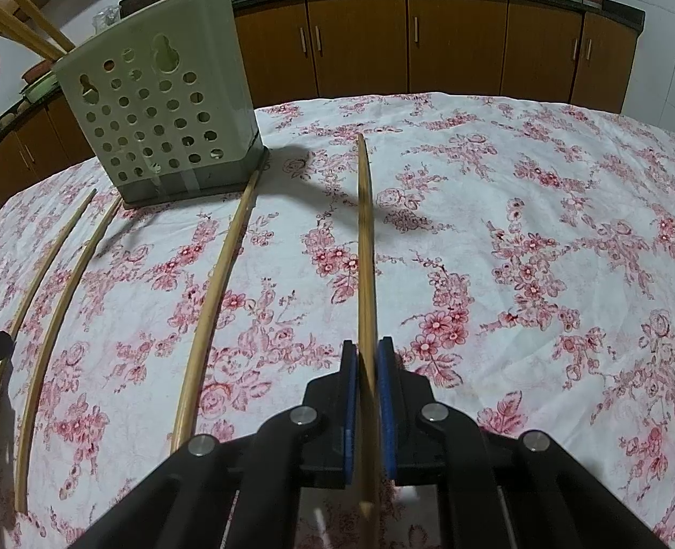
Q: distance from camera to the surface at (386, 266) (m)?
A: about 0.162 m
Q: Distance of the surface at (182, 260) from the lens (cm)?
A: about 18.6 cm
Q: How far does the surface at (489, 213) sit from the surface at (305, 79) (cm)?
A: about 129.3 cm
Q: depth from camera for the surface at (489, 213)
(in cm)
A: about 18.0 cm
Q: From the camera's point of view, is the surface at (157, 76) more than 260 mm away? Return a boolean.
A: false
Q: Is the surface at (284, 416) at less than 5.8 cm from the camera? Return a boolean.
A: false
